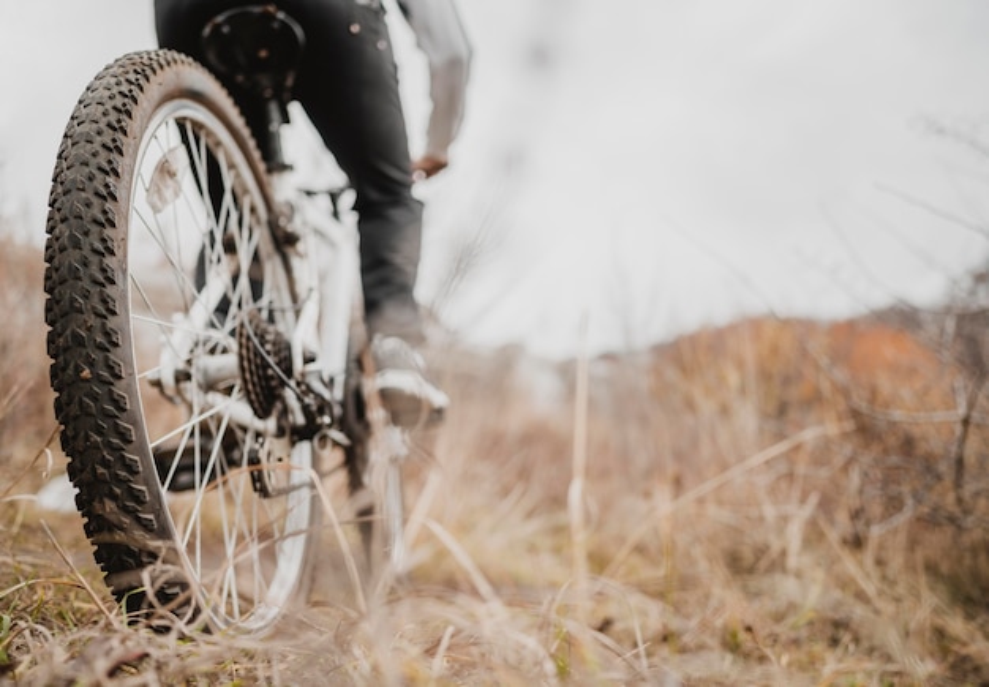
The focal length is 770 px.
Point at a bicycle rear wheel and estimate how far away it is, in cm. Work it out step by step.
Position in the image: (177, 349)
Opposite edges: (135, 56), (210, 624)
Size in pixels = sqrt((210 - 135)^2 + (624 - 56)^2) = 573 px
Actual size: about 63.3 cm
Depth = focal length * actual size / size in pixels = 770 * 63.3 / 573 = 85.1 cm
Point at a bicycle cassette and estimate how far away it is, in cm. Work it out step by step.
Position in the image: (263, 362)
Opposite edges: (255, 310), (269, 416)
Size in pixels = sqrt((269 - 255)^2 + (416 - 310)^2) = 107 px
Actual size: about 12.9 cm
Depth = focal length * actual size / size in pixels = 770 * 12.9 / 107 = 92.8 cm
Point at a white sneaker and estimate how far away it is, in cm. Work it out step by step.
Position in the image: (406, 384)
Opposite edges: (378, 335), (428, 424)
Size in pixels = sqrt((428 - 378)^2 + (424 - 335)^2) = 102 px
Actual size: about 14.7 cm
Depth = focal length * actual size / size in pixels = 770 * 14.7 / 102 = 111.0 cm
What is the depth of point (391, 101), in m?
1.09
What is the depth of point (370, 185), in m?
1.15
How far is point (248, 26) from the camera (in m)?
1.00
